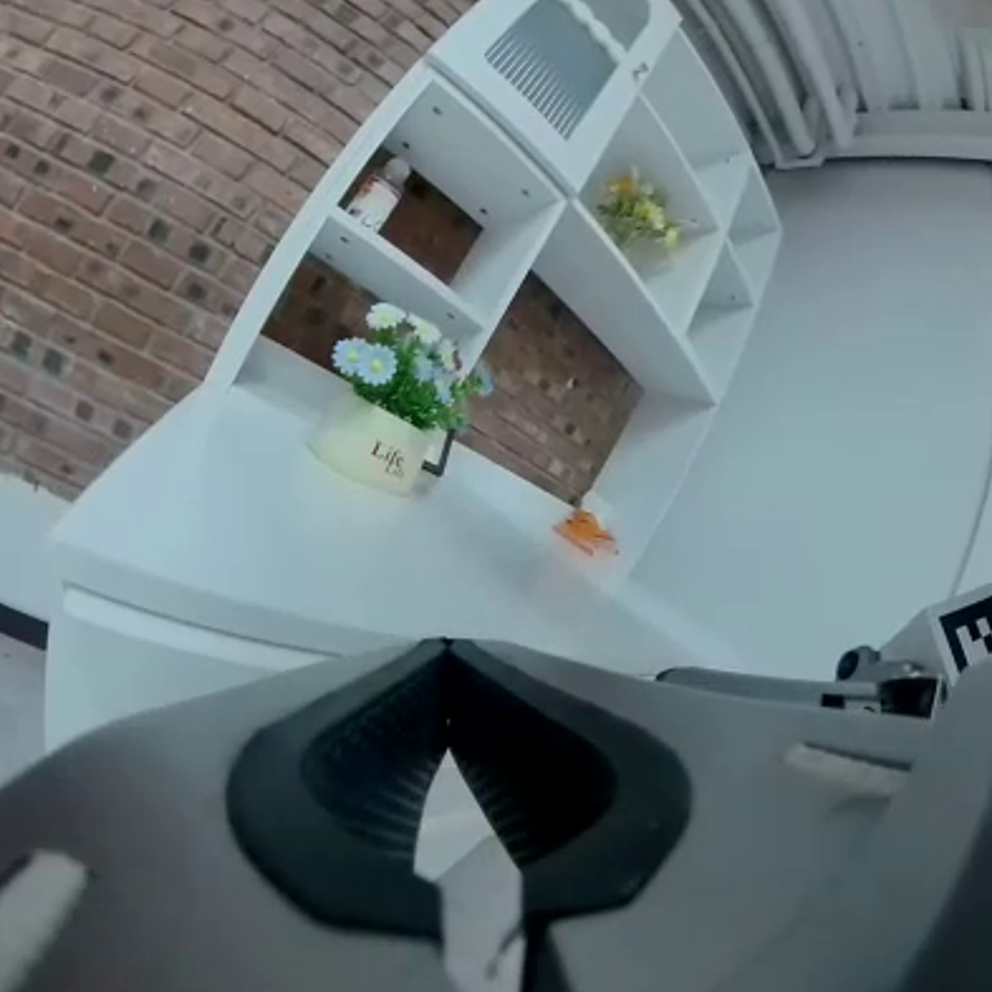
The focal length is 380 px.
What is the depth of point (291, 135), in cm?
56.9
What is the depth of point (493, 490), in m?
0.927
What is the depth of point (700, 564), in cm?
94.8
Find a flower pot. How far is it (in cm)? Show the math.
Pixel: (359, 440)
Endpoints: (323, 421), (421, 473)
Size in pixels = √((421 - 323)² + (473 - 421)²) = 111 px
Actual size ≈ 11.9 cm
Distance = focal length × actual size / size in pixels = 380 × 11.9 / 111 = 40.7 cm
